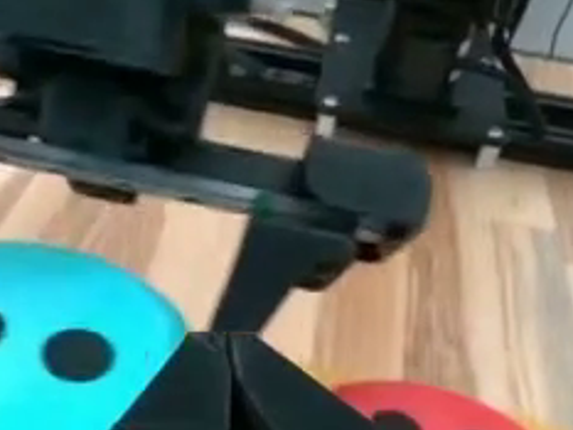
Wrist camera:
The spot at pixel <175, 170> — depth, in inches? 8.7 in
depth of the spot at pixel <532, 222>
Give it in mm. 509 mm
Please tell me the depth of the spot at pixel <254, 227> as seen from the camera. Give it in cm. 20.6 cm
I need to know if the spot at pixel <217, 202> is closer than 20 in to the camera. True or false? true
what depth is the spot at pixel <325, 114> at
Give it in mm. 548 mm
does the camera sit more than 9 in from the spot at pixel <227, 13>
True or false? false
